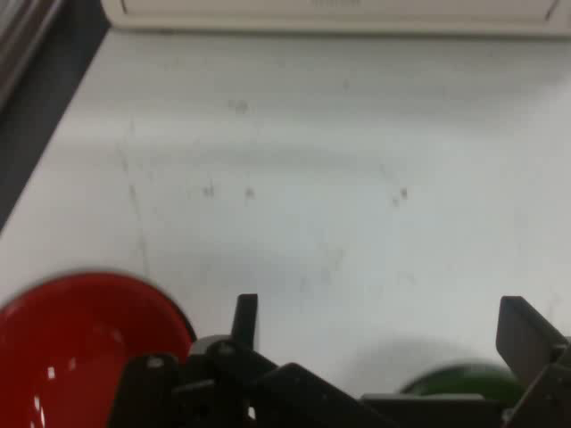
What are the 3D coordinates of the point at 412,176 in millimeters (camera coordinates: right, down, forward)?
(106, -31, 453)

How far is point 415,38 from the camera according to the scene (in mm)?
534

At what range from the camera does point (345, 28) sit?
0.53 metres

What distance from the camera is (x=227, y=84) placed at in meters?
0.51

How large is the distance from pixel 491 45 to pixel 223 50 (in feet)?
0.86

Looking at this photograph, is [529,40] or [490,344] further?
[529,40]

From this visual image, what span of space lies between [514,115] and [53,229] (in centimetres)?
40.5

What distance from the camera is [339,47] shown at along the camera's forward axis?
1.751ft

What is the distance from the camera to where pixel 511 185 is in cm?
44.6

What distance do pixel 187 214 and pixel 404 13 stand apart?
0.28m

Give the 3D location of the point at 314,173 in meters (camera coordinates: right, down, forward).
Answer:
(0.024, -0.034, 0.457)

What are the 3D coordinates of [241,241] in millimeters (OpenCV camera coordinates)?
(-35, 22, 426)

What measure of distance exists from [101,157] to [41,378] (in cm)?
19.0

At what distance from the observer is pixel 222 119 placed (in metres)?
0.49

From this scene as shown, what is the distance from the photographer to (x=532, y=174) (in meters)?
0.45

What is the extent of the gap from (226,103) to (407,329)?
258 mm

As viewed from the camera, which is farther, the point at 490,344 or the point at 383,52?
the point at 383,52

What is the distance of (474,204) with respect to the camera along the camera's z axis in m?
0.44

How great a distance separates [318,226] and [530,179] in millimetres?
180

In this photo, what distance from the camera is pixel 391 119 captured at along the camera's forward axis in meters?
0.49
